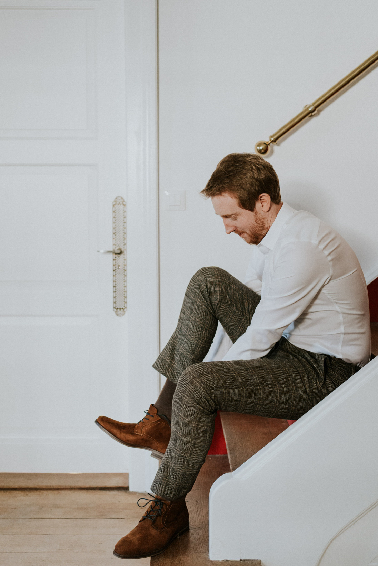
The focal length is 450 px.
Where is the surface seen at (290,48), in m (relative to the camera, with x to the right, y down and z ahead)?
(0.38, -0.88, 1.69)

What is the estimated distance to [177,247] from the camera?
180cm

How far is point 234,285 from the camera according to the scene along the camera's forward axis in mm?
1393

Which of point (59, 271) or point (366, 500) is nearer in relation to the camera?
point (366, 500)

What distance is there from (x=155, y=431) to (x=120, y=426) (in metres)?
0.10

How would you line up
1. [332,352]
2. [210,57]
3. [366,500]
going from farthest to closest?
[210,57] > [332,352] > [366,500]

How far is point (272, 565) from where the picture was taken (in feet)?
3.36

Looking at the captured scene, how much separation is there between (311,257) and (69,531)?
1.28m

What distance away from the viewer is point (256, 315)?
1.19 m

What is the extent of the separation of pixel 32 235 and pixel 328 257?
129cm

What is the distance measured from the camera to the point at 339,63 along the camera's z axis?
5.53 ft

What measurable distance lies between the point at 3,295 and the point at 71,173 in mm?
597

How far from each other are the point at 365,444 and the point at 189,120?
1.28 metres

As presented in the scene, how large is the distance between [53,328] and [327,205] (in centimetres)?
124

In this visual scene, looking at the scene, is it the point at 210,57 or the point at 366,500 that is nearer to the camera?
the point at 366,500

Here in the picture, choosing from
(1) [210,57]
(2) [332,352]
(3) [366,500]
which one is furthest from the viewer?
(1) [210,57]

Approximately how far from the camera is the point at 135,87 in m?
1.71

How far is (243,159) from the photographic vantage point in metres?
1.28

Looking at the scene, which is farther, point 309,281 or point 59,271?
point 59,271

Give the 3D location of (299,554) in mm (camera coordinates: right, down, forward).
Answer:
(246, 604, 1027)

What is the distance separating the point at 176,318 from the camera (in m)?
1.84

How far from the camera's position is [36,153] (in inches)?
74.3

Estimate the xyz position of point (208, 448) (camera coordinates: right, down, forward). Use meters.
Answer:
(0.05, 0.38, 1.07)
